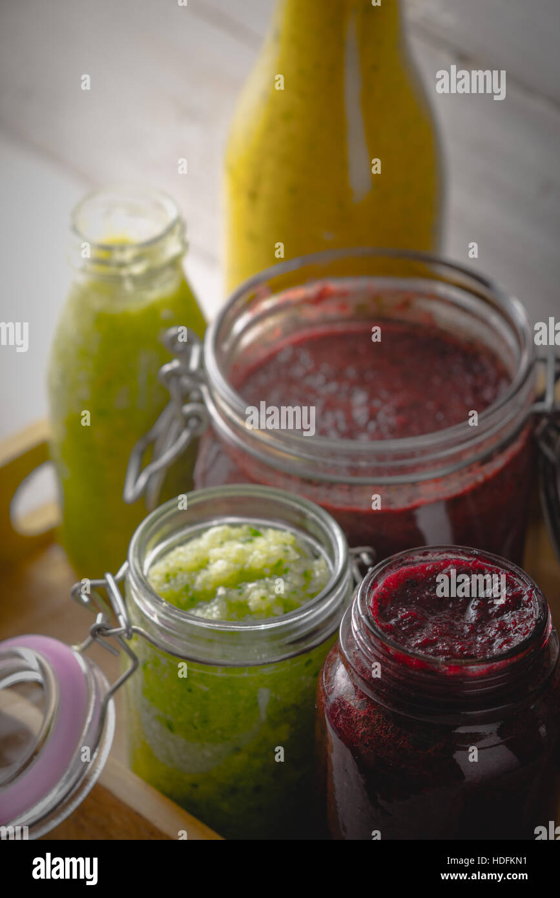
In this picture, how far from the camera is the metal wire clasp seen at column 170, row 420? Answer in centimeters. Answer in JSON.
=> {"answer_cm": 60.2}
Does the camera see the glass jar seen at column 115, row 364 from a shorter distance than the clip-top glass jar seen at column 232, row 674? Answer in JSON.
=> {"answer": false}
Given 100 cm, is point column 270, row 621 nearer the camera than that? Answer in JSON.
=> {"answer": true}
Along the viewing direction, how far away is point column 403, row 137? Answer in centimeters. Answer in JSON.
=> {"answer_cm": 64.8}
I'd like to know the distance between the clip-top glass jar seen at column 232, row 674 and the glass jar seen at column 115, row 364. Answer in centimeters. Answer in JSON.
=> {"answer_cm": 16.9}
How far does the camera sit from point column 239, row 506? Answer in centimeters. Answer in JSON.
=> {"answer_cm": 53.1}
